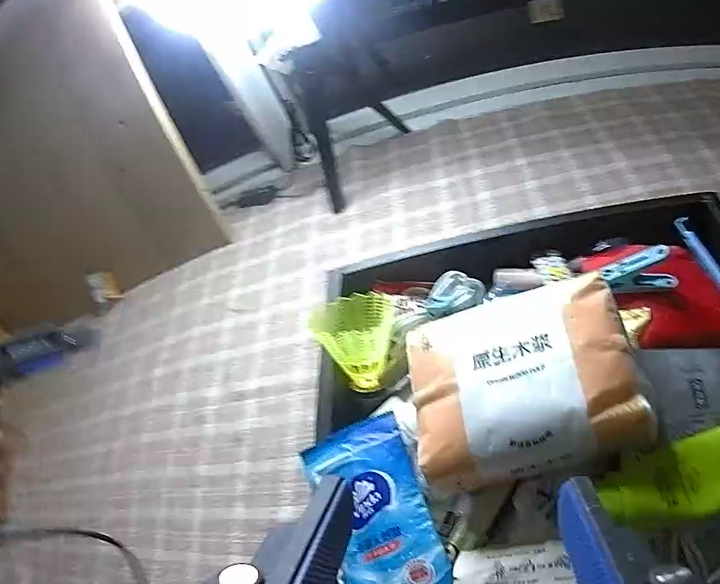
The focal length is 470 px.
What depth would a depth sensor at the camera report for the spot at pixel (443, 385)? Reply in plain English. -> It's roughly 0.207 m from the lens.
What depth would a depth sensor at the camera report for the spot at pixel (269, 154)? Reply in plain English. -> It's roughly 0.591 m from the lens.
What depth would a depth sensor at the camera report for the spot at pixel (122, 32)? Reply in plain English. -> It's roughly 0.400 m from the lens.
What depth would a depth sensor at the camera report for the spot at pixel (484, 222)? Reply in plain English. -> It's roughly 0.399 m from the lens.
What depth would a depth sensor at the camera report for the spot at pixel (321, 197)? Reply in plain English. -> It's roughly 0.524 m from the lens.
What depth would a depth sensor at the camera report for the spot at pixel (718, 500)? Reply in plain English. -> It's roughly 0.145 m from the lens.
How much distance separates the camera from the spot at pixel (358, 218)? Reply in plain English. -> Somewhere near 0.472 m.
Between the spot at pixel (358, 218) and the spot at pixel (269, 154), how far is it? Reply in plain English. -> It's about 0.199 m.
